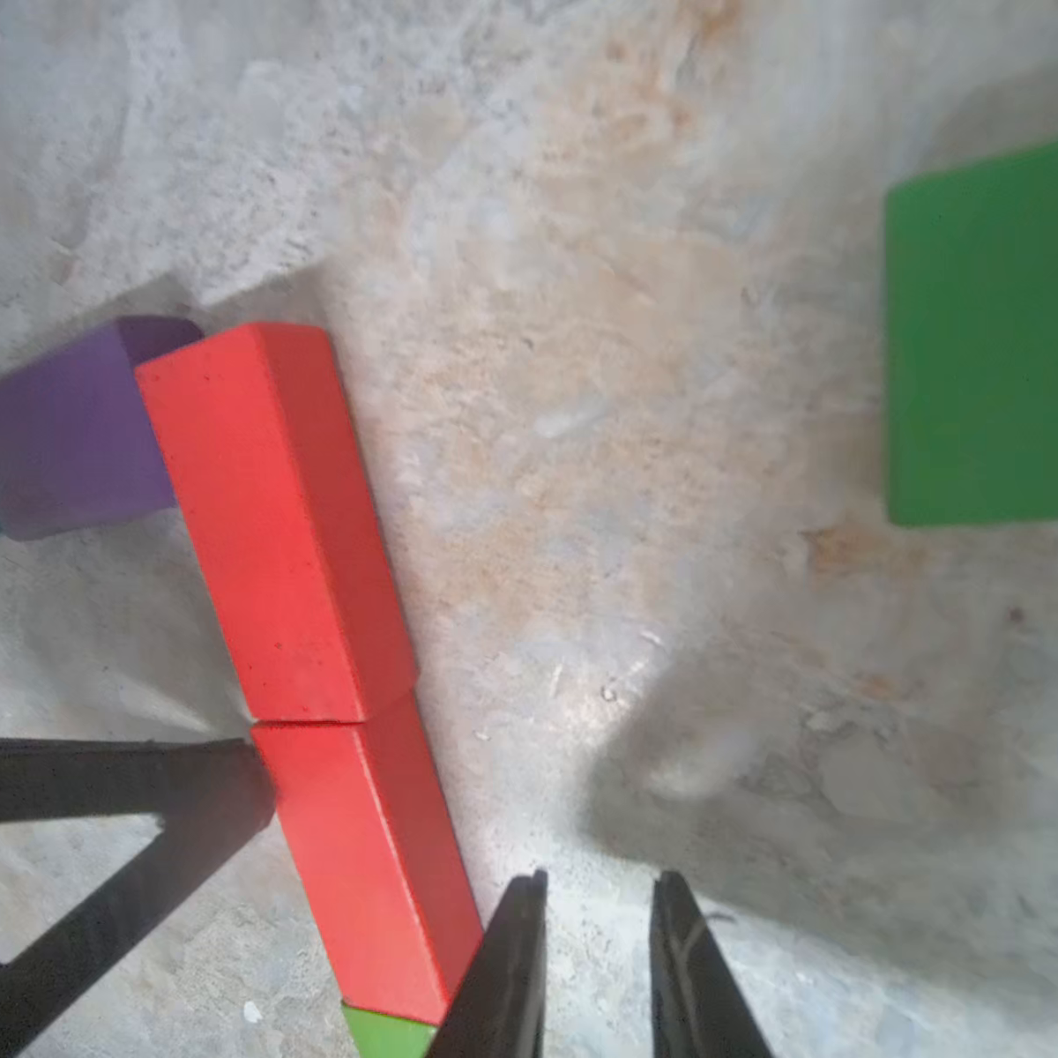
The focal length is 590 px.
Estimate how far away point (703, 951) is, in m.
0.074
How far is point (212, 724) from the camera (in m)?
0.146
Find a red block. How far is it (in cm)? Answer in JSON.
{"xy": [246, 402], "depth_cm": 9.1}
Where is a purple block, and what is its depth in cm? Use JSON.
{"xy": [58, 435], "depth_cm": 11.1}
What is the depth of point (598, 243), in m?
0.082
